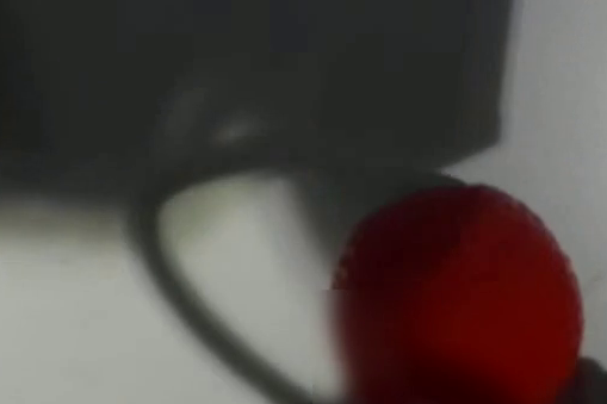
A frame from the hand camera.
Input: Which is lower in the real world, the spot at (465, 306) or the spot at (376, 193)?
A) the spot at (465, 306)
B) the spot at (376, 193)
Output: B
